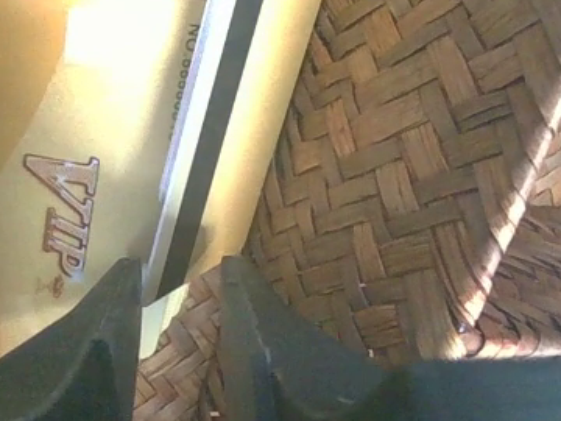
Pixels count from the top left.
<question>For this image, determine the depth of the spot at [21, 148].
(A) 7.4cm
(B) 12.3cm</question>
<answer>B</answer>
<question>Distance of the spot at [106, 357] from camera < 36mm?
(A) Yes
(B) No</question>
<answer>B</answer>
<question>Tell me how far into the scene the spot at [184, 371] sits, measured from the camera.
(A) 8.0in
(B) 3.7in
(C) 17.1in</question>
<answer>A</answer>
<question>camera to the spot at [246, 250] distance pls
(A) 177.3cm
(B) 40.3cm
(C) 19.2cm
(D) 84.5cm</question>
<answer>C</answer>
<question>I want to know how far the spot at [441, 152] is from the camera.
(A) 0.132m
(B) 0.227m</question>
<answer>A</answer>
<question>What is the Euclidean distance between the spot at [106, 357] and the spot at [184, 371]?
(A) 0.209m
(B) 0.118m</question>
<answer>B</answer>
